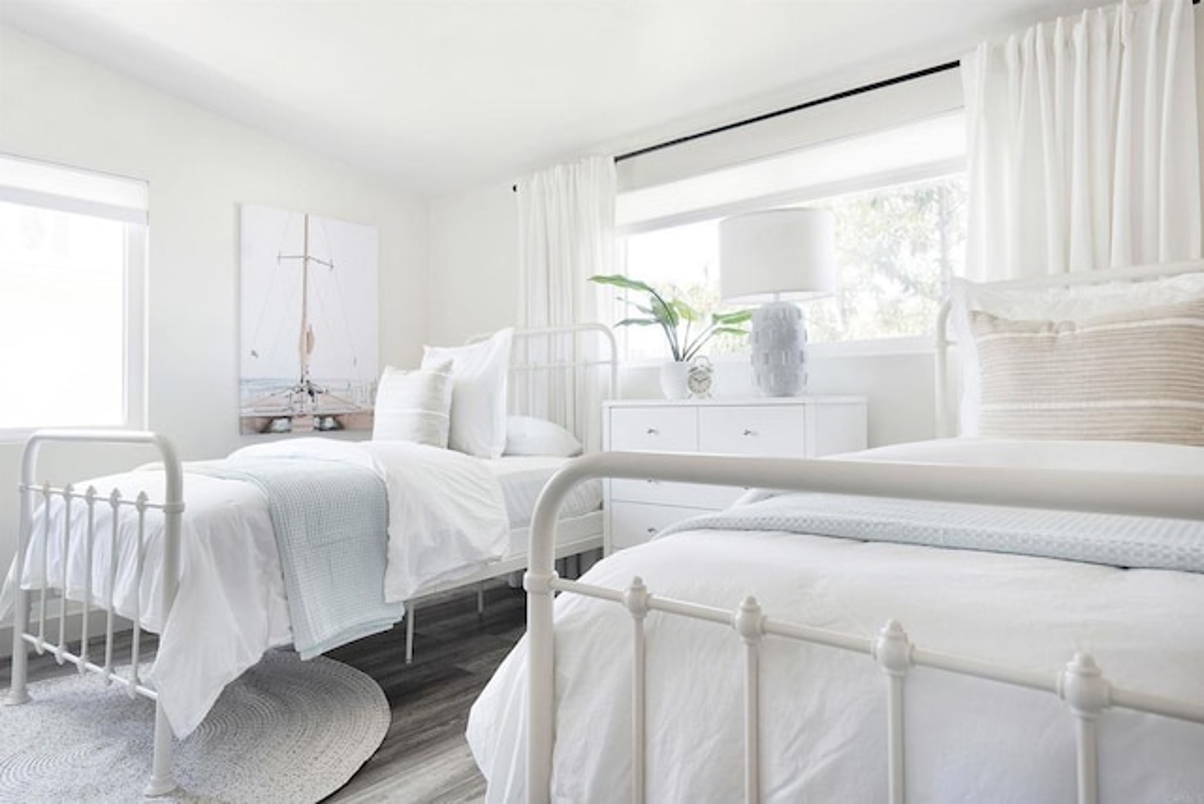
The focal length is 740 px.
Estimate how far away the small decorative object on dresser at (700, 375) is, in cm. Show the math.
Edge pixels: (701, 356), (699, 399)
Real span ≈ 17.1 cm
Span in pixels = √((701 - 699)² + (399 - 356)²) = 43 px
Depth = focal length · real span / span in pixels = 740 · 17.1 / 43 = 294.3 cm
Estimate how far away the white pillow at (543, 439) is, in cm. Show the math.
Edge pixels: (506, 443), (582, 444)
Real span ≈ 32.4 cm
Span in pixels = √((582 - 506)² + (444 - 443)²) = 76 px
Depth = focal length · real span / span in pixels = 740 · 32.4 / 76 = 315.5 cm
